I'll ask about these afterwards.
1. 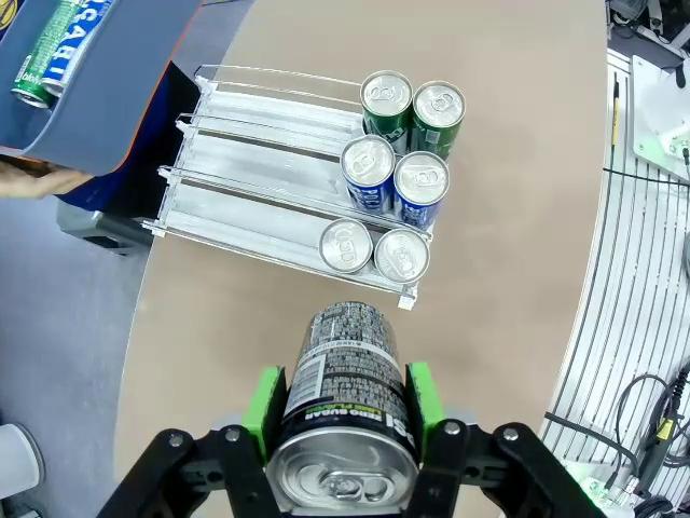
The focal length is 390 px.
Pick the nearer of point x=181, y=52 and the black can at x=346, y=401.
the black can at x=346, y=401

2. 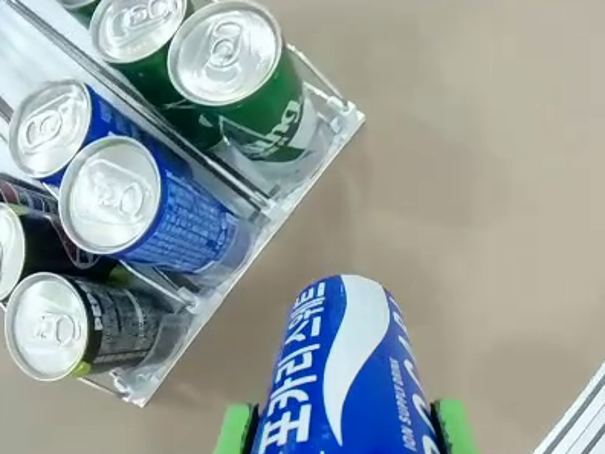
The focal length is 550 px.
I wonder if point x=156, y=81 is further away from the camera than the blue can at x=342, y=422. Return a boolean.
true

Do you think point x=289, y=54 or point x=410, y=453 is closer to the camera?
point x=410, y=453

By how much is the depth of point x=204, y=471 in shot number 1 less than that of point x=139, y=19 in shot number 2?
14.8 cm

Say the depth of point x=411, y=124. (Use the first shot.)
roughly 39.3 cm

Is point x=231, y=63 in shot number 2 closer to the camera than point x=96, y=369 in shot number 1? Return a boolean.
true

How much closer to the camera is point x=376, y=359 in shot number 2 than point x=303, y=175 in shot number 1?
36.2 cm

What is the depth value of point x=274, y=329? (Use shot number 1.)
roughly 49.5 cm

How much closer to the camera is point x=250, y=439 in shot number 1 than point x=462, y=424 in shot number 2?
2.3 cm

